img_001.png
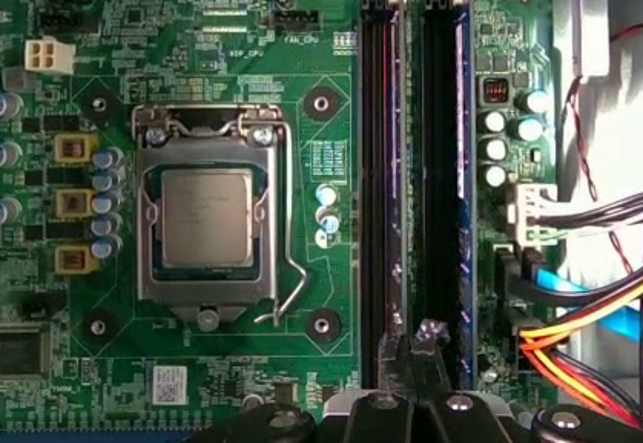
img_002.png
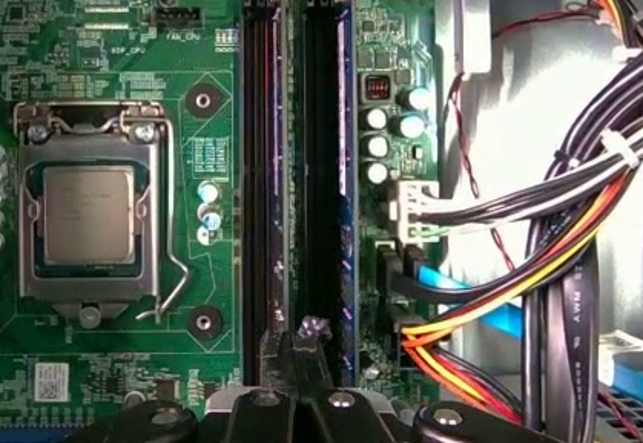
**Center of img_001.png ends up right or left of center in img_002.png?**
Left

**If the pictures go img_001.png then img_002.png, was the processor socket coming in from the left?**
No

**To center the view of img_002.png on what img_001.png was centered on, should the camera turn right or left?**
Left

